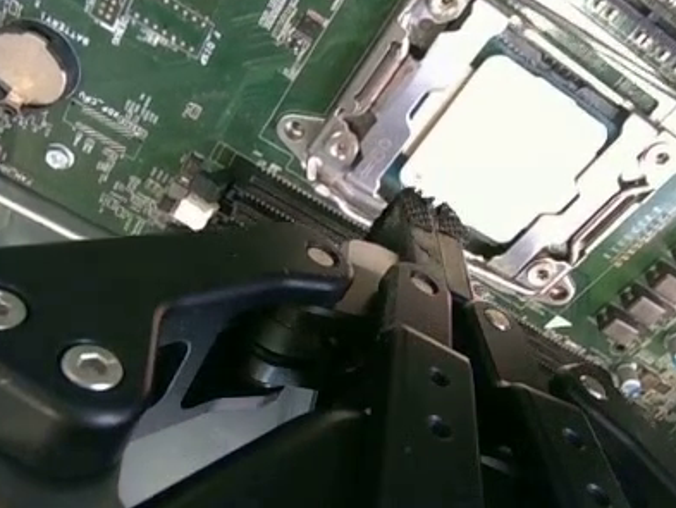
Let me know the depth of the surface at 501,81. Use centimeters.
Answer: 16.4 cm, roughly.
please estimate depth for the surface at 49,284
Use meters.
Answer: Looks like 0.079 m.
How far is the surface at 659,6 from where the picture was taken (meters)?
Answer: Roughly 0.155 m from the viewpoint.
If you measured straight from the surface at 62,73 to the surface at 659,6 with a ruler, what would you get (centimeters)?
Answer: Roughly 14.7 cm.
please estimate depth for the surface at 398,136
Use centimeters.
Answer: I'd estimate 17.6 cm.
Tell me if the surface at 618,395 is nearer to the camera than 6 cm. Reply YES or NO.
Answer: NO
